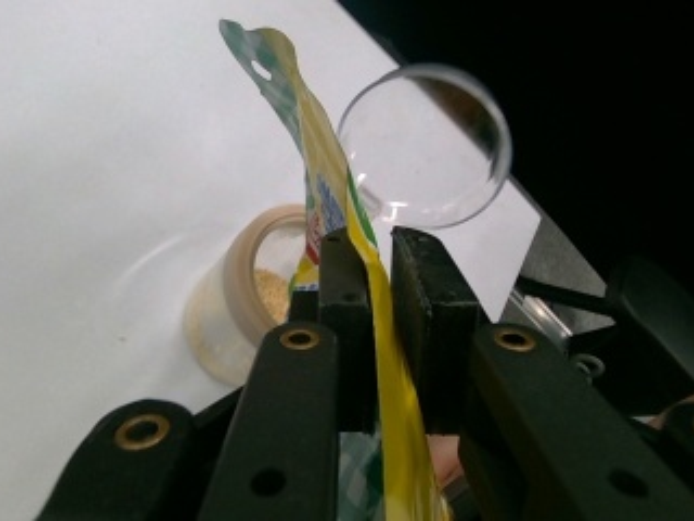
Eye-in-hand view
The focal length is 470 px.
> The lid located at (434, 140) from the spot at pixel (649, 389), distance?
0.344 m
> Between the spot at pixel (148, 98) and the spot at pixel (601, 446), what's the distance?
0.342 m
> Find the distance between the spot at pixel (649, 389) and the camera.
0.418 m
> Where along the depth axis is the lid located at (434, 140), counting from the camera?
0.218 m
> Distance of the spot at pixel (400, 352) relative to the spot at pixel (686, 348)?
0.417 m
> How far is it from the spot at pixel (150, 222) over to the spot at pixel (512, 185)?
0.371 m
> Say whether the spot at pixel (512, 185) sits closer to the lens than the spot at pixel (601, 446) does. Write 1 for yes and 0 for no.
0
